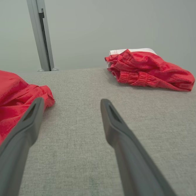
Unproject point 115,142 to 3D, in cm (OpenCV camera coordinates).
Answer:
(0.9, 2.4, 8.1)

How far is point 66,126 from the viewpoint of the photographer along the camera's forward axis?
21.1cm

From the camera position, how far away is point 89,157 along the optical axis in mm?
177

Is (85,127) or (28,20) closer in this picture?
(85,127)

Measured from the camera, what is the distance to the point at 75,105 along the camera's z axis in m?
0.250

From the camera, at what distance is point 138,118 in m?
0.235

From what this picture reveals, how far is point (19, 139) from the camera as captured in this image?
0.066m

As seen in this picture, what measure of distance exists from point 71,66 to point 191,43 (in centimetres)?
53.2

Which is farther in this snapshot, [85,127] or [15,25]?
[15,25]

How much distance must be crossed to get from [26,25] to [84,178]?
604 mm

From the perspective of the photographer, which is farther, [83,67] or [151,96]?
[83,67]

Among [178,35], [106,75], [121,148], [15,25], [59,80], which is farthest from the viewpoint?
[178,35]

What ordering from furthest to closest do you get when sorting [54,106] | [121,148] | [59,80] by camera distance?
[59,80] → [54,106] → [121,148]

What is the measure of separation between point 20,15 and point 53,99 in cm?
47.7

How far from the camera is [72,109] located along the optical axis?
0.241 metres

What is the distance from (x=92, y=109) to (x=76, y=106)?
0.092 feet

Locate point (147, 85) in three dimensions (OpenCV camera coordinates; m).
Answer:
(0.094, -0.025, 0.300)

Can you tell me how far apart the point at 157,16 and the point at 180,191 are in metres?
0.623

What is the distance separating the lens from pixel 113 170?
0.551 ft

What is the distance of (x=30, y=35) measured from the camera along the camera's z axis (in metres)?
0.561

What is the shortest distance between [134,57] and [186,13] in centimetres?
49.6

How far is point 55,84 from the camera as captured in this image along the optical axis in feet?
1.019

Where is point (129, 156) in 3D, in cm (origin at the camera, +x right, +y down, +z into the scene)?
(1.4, 2.7, 6.9)
